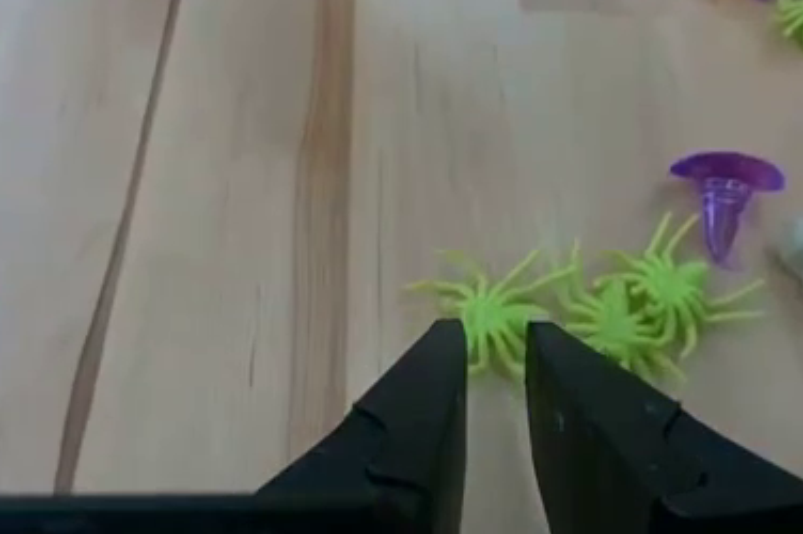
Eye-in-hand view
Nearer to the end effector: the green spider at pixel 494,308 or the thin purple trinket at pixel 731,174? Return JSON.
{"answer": "green spider"}
